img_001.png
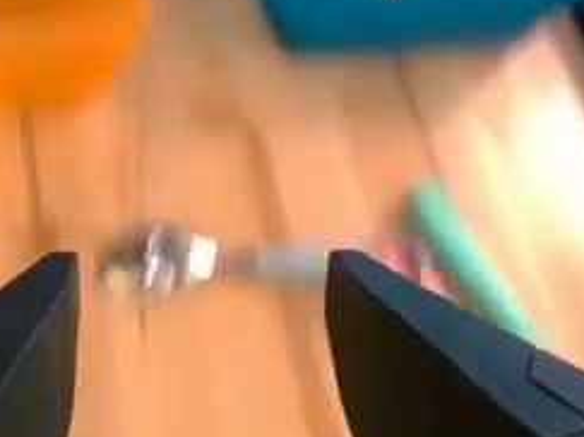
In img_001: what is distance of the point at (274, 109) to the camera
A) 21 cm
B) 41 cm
B) 41 cm

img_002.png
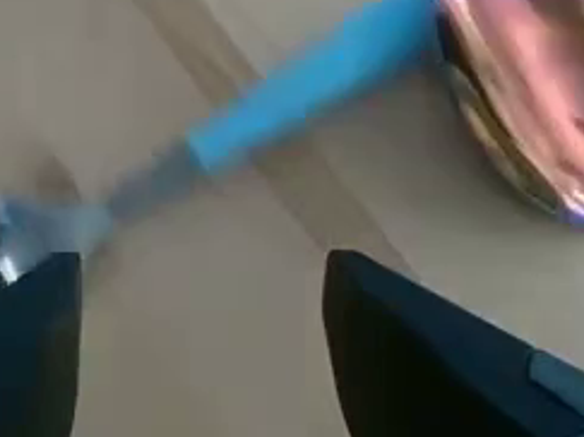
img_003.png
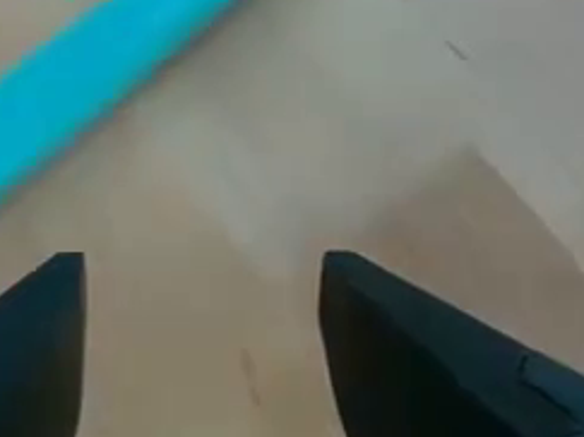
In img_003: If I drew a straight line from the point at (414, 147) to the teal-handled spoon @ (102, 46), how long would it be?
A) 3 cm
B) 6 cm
B) 6 cm

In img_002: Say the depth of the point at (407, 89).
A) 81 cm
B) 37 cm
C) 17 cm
C) 17 cm

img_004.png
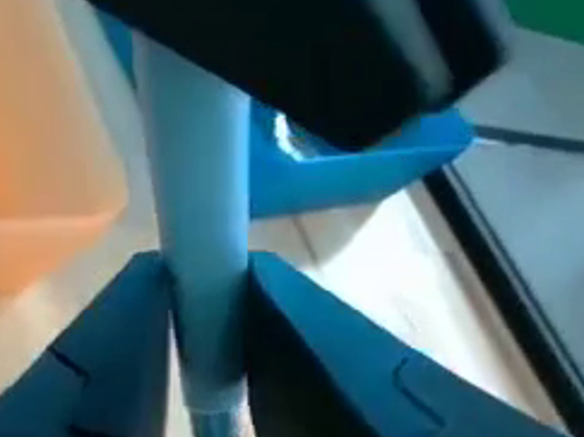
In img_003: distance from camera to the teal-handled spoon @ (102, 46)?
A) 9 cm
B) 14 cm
B) 14 cm

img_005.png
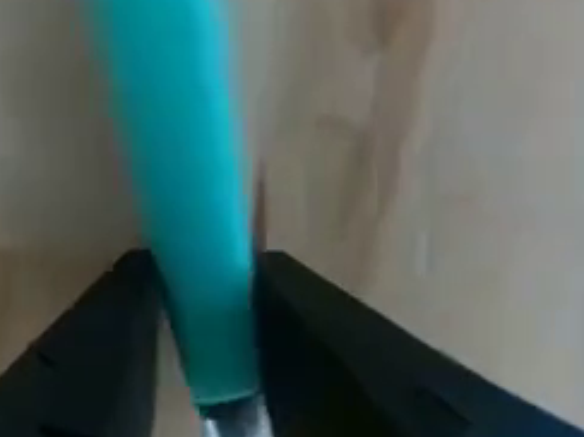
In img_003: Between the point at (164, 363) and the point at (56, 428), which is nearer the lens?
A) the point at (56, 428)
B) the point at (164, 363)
A) the point at (56, 428)

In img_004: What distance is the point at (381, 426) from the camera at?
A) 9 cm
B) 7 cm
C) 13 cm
B) 7 cm

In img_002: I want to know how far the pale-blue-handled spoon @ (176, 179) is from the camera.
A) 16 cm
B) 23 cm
A) 16 cm

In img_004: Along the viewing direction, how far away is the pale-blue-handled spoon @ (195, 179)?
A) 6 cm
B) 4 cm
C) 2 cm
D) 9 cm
D) 9 cm

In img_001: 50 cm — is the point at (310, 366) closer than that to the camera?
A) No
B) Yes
B) Yes

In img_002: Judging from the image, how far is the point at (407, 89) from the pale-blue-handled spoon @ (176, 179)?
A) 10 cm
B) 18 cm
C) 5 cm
C) 5 cm

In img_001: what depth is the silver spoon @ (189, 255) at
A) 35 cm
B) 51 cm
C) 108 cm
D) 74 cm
A) 35 cm

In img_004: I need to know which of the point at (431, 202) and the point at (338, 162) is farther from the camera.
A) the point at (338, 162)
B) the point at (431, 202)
B) the point at (431, 202)

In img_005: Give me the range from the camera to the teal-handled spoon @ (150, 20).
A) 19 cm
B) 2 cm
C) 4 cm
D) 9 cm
D) 9 cm

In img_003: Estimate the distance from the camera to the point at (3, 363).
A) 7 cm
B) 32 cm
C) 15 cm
A) 7 cm

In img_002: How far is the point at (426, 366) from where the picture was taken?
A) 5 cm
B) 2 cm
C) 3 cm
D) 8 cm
D) 8 cm

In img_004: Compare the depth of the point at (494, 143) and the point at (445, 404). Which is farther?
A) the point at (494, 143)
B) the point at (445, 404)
A) the point at (494, 143)

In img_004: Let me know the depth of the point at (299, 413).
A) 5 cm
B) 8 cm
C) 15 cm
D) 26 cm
B) 8 cm

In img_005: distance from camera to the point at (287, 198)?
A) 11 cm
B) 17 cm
A) 11 cm

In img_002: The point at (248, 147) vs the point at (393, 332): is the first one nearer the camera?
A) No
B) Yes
A) No

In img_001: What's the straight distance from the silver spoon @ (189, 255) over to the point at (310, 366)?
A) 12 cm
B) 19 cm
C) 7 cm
C) 7 cm

